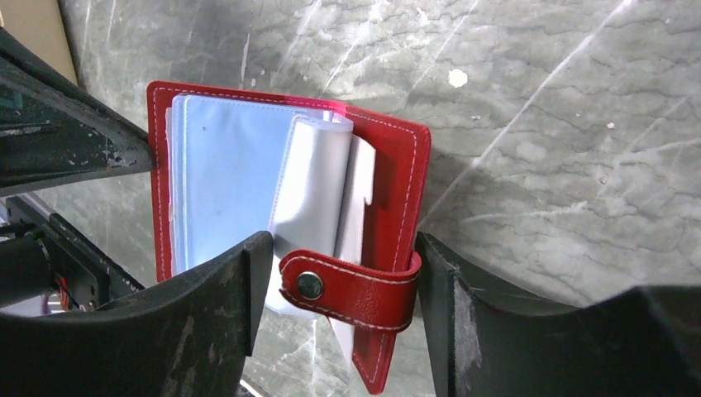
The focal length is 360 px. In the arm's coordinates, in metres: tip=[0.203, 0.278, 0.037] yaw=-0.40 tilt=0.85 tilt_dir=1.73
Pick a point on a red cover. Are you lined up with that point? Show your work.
Red cover: pixel (369, 297)
Where the gripper would land if it went straight down: (343, 241)
Offset right in the picture ≈ 0.025 m
Offset up in the picture ≈ -0.010 m
Picture right, in the arm's axes = (cos(yaw), sin(yaw)) = (cos(-0.40), sin(-0.40)) = (0.921, -0.389)
Picture up, in the arm's axes = (-sin(yaw), cos(yaw)) = (0.389, 0.921)
Move = offset right * picture right + offset up * picture up = 0.025 * (0.921, -0.389) + (-0.010) * (0.389, 0.921) = (0.019, -0.019) m
Target = tip + move = (0.203, 0.278) + (0.019, -0.019) = (0.222, 0.259) m
Length of the move = sqrt(0.019^2 + (-0.019)^2) = 0.027 m
Lined up (within 0.02 m)? 0.027 >= 0.02, so no
